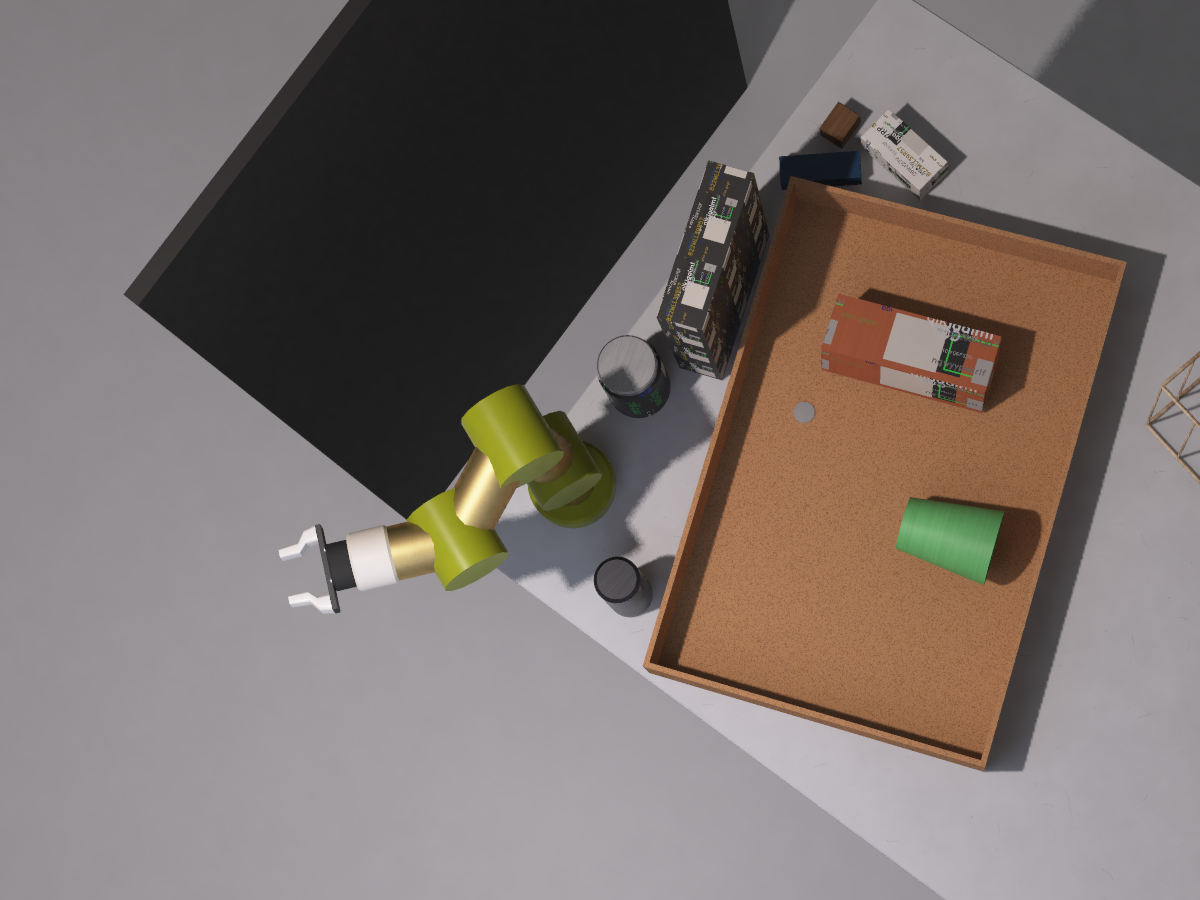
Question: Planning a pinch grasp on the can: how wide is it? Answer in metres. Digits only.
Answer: 0.05

